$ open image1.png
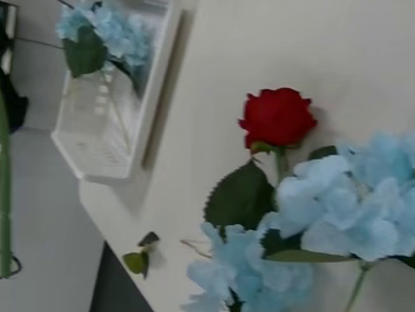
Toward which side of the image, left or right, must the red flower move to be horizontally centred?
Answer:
left
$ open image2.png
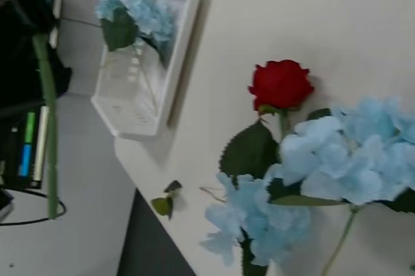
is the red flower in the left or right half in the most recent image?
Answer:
right
